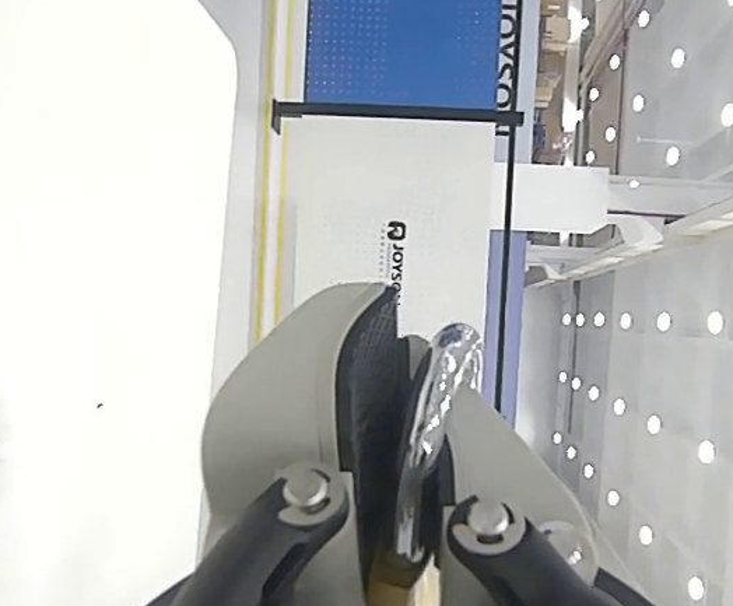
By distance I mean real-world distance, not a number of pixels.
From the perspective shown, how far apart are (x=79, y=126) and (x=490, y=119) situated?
113.36 inches

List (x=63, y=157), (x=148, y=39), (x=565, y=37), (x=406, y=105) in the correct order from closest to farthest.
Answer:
(x=63, y=157) → (x=148, y=39) → (x=406, y=105) → (x=565, y=37)

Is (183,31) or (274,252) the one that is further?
(274,252)

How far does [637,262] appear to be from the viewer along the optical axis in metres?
7.002

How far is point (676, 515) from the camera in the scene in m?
6.163

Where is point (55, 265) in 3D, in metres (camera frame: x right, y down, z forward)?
(-0.176, -0.021, 0.392)

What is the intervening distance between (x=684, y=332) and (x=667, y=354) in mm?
318

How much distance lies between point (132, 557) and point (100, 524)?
2.85 inches

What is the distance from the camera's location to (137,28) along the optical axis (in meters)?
0.472

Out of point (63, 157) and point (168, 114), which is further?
point (168, 114)

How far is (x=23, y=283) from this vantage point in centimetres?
36.2

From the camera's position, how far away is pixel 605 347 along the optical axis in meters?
7.052

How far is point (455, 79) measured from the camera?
3.110 meters

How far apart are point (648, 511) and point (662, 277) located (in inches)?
94.58

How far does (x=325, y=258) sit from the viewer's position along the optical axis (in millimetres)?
3223

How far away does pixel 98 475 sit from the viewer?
455mm

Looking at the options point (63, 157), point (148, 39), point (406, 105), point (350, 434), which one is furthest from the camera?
point (406, 105)

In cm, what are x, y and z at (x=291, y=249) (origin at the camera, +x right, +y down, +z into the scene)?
(-35.1, -25.0, 324.7)

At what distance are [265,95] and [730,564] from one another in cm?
542.3

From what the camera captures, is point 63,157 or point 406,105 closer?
point 63,157

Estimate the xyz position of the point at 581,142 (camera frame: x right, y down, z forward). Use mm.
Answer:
(2213, -1658, 6878)

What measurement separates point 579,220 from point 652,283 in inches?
60.46

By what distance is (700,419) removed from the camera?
5.955 m
